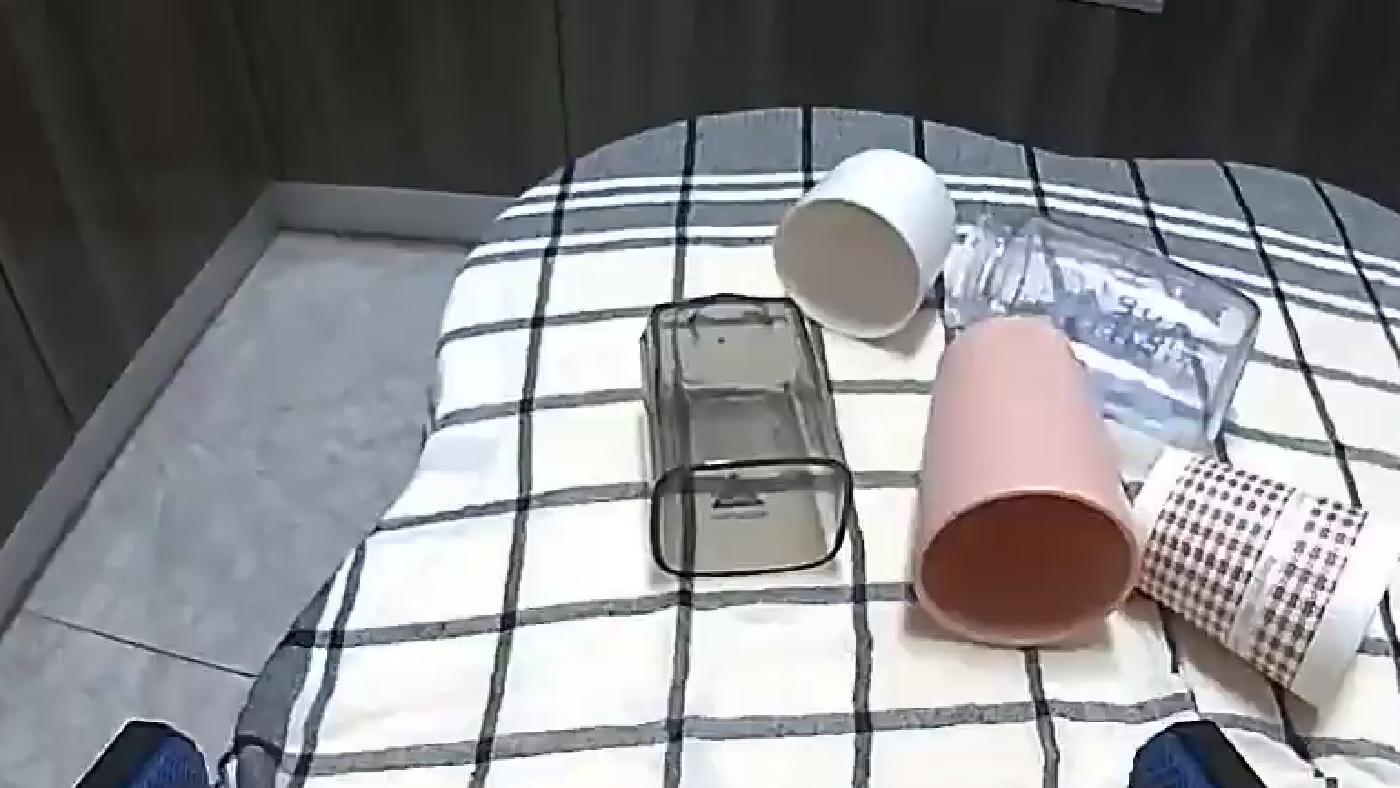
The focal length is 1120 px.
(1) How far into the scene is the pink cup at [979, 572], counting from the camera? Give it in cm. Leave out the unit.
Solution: 37.6
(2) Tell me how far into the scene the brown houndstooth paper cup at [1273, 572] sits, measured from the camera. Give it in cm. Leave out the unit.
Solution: 32.4
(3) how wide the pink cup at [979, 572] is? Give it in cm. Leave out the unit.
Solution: 6.5
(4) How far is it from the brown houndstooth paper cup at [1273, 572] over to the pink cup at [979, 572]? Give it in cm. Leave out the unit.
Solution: 10.3
